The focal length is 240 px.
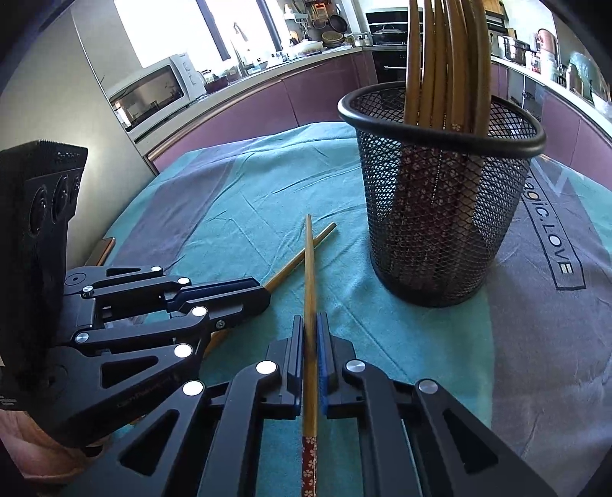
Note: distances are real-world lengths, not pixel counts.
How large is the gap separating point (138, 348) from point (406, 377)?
0.116 m

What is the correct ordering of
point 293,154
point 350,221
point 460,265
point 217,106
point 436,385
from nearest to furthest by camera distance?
point 436,385 → point 460,265 → point 350,221 → point 293,154 → point 217,106

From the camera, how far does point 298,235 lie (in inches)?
6.43

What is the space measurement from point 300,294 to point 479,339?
0.102m

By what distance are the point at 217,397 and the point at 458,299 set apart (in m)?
0.116

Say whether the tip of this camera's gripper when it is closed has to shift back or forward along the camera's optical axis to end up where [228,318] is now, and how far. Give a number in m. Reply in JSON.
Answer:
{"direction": "back", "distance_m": 0.023}

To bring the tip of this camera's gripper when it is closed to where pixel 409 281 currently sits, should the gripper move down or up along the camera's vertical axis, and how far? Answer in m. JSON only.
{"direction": "up", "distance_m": 0.028}

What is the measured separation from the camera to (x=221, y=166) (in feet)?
0.854

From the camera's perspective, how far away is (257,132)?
2.522 ft

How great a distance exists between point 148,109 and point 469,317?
3.064ft

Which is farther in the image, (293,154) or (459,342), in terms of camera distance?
(293,154)

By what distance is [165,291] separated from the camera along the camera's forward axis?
0.365ft

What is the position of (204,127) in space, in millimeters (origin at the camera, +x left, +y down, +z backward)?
(313, -417, -574)

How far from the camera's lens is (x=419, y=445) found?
0.047 meters

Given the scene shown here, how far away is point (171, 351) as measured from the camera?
2.82 inches

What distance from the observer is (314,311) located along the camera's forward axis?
0.116 metres

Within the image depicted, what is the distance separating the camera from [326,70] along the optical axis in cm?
106.1

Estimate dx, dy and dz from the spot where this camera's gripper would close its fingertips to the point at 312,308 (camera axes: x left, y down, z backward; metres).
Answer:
(-0.001, -0.014, 0.012)

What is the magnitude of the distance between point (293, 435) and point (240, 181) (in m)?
0.235

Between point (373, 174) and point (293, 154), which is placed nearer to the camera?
point (373, 174)

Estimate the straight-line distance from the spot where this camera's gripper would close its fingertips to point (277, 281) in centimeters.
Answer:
3.5

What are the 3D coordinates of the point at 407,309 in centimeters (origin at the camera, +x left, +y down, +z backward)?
(-5.1, 2.3, -11.1)

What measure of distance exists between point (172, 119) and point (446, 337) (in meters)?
0.732

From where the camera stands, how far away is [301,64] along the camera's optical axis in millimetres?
851

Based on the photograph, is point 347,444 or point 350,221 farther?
point 350,221

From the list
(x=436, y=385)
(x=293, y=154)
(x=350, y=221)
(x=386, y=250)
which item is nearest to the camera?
(x=436, y=385)

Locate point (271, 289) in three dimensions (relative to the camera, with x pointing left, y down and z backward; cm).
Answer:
(2.2, 1.6, -14.0)
